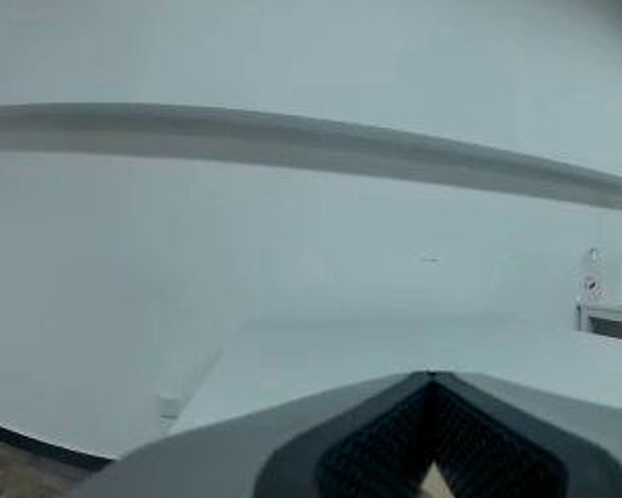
| nearest to cam (the surface at (388, 350)|the surface at (550, 48)) | The surface at (388, 350). |
| distance camera to the surface at (293, 285) | 119.1 centimeters. |
| direct distance the surface at (419, 219)–the surface at (550, 48) | 121.2 centimeters. |
| the surface at (482, 60) depth | 107.9 centimeters. |
| the surface at (466, 110) camera depth | 107.7 centimeters. |
| distance camera to the surface at (419, 219) | 119.4 centimeters. |
